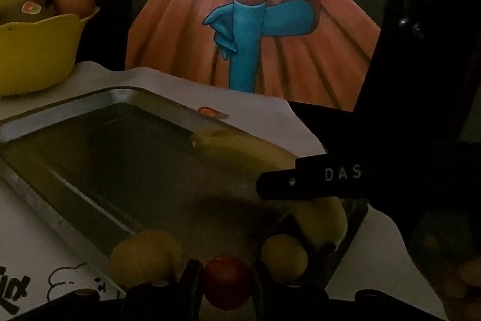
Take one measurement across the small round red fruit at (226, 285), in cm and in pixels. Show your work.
Physical size ≈ 2.4 cm
Edge pixels: (226, 310), (228, 255)
Size in the image = √((228 − 226)² + (310 − 255)²) = 55 px
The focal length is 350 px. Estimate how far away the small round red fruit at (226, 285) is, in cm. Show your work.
Depth = focal length × physical size ÷ size in the image = 350 × 2.4 ÷ 55 = 15.3 cm
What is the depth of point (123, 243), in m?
0.15
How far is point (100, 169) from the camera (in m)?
0.26
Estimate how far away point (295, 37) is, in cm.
74.2
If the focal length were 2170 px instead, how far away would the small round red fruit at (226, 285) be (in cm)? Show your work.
Depth = focal length × physical size ÷ size in the image = 2170 × 2.4 ÷ 55 = 94.7 cm
